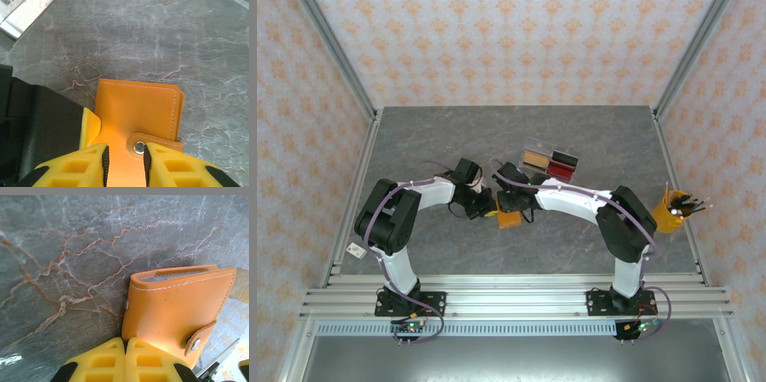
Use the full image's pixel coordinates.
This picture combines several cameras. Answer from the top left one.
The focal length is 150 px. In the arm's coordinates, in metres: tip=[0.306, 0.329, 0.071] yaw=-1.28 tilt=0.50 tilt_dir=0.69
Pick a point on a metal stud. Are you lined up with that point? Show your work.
Metal stud: pixel (138, 147)
Going straight down, the gripper lands at: (134, 134)
Error right in the image ≈ 0.003 m
Error up in the image ≈ -0.010 m
Image right, in the arm's axes = (cos(yaw), sin(yaw)) = (cos(-1.28), sin(-1.28)) = (0.287, -0.958)
Image up, in the arm's axes = (-sin(yaw), cos(yaw)) = (0.958, 0.287)
Move = error right * image right + error up * image up = 0.003 * (0.287, -0.958) + (-0.010) * (0.958, 0.287) = (-0.009, -0.006) m
New position = tip + move = (0.306, 0.329) + (-0.009, -0.006) = (0.297, 0.323) m
Distance to move = sqrt((-0.009)^2 + (-0.006)^2) = 0.011 m
Lined up (within 0.02 m)? 0.011 < 0.02, so yes
